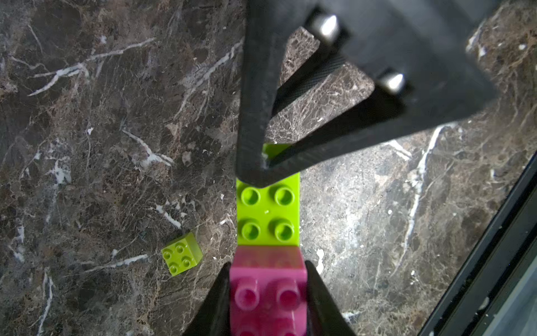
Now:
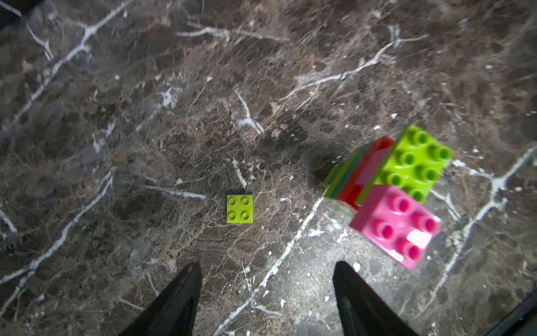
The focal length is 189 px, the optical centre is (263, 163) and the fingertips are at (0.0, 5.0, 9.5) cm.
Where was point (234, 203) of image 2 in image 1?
[169, 255]
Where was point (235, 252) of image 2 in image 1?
[199, 292]
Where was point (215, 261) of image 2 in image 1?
[185, 308]
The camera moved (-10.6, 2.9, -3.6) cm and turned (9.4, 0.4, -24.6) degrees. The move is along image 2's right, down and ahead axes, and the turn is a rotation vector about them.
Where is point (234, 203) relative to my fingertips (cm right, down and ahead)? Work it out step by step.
Match in image 1: (169, 255)
Lens distortion: small
Corrected for the turn = (169, 255) rotated by (-9.4, -0.4, 24.6) degrees = (121, 242)
Disparity in x = 121 - 234 = -113 px
Pixels from centre = 121 - 263 = -142 px
Depth = (focal length × move right - pixels from centre × move ahead) / disparity = (189 × (-10.6) - (-142) × (-3.6)) / (-113) = (-2003.4 - 511.2) / (-113) = -2514.6 / (-113) = 22.3 cm
Right of the camera ≈ -3.4 cm
Down from the camera ≈ 4.4 cm
From the fingertips = (right, down, depth) - fingertips = (-3.4, 4.4, 22.3) - (0.0, 5.0, 9.5) = (-3.4, -0.6, 12.8) cm
Would closing now pinch that exact spot? no
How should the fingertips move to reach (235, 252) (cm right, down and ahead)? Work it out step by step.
Match in image 1: (199, 292)
Lens distortion: small
Corrected for the turn = (199, 292) rotated by (-9.4, -0.4, 24.6) degrees = (128, 297)
Disparity in x = 128 - 235 = -107 px
Pixels from centre = 128 - 263 = -135 px
Depth = (focal length × move right - pixels from centre × move ahead) / disparity = (189 × (-10.6) - (-135) × (-3.6)) / (-107) = (-2003.4 - 486) / (-107) = -2489.4 / (-107) = 23.3 cm
Right of the camera ≈ -3.5 cm
Down from the camera ≈ 10.3 cm
From the fingertips = (right, down, depth) - fingertips = (-3.5, 10.3, 23.3) - (0.0, 5.0, 9.5) = (-3.5, 5.3, 13.8) cm
Would closing now pinch that exact spot? no
